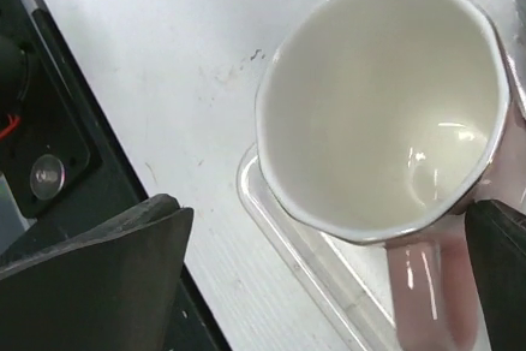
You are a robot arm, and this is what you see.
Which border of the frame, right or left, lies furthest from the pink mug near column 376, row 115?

left

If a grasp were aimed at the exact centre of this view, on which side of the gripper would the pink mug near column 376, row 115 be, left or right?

right

